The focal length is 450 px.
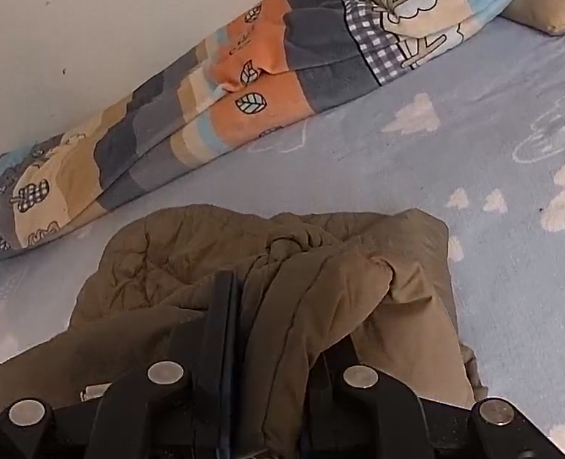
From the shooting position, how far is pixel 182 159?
824 millimetres

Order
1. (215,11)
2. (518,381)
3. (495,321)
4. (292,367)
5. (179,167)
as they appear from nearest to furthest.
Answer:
(292,367), (518,381), (495,321), (179,167), (215,11)

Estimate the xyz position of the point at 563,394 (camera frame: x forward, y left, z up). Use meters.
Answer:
(0.275, -0.212, -0.132)

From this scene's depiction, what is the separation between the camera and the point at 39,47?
3.735 ft

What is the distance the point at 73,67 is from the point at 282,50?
31.67 inches

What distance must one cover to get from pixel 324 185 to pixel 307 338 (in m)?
0.55

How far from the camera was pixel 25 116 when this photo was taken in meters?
1.30

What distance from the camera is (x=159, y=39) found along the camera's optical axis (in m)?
1.14

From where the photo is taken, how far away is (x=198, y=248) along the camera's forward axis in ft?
1.48

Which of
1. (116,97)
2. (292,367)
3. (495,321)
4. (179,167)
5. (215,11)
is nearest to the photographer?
(292,367)

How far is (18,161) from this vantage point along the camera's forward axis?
1090 millimetres

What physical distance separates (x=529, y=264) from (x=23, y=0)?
1.38 meters

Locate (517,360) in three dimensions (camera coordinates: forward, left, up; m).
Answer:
(0.318, -0.190, -0.111)

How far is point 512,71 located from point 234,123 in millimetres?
476

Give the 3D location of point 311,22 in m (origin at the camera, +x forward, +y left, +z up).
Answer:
(0.711, -0.054, 0.353)

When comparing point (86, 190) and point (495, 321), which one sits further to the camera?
point (86, 190)

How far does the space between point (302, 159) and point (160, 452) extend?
0.65m

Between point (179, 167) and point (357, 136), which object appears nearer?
point (357, 136)

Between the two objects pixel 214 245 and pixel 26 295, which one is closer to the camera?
pixel 214 245

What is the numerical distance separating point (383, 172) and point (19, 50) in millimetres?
1196

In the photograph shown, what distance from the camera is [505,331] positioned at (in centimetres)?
34.2

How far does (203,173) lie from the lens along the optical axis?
830 millimetres

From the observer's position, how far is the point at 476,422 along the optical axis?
0.07m
